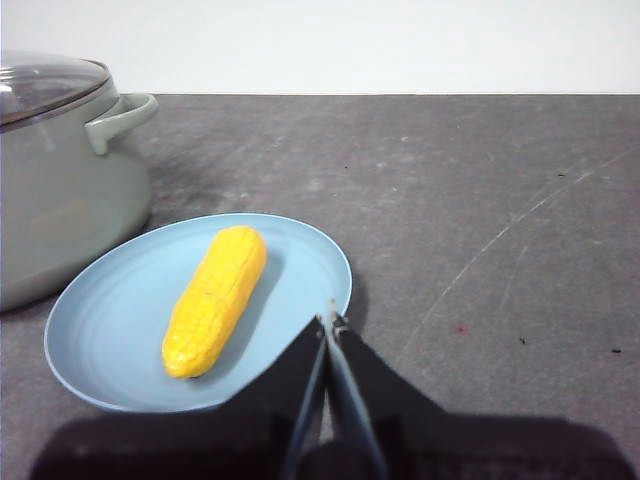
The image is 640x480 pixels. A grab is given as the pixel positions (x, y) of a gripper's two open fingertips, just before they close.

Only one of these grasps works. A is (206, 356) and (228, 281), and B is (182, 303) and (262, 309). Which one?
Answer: B

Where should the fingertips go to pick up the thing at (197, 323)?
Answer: [[174, 297], [281, 295]]

